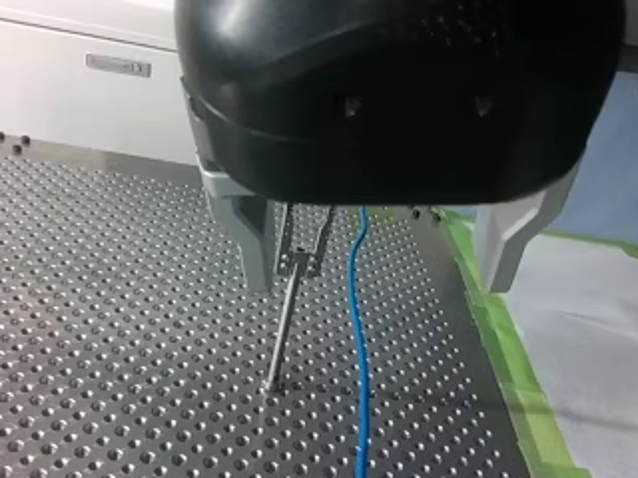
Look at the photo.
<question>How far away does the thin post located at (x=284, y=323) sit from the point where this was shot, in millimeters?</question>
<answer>439mm.</answer>
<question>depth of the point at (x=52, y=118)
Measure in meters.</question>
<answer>1.223m.</answer>
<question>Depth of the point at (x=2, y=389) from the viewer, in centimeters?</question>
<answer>41.5cm.</answer>
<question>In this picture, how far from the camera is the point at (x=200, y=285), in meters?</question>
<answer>0.566m.</answer>
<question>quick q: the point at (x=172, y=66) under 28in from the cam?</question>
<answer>Nope.</answer>
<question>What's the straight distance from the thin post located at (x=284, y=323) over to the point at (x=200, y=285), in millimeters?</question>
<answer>154mm.</answer>
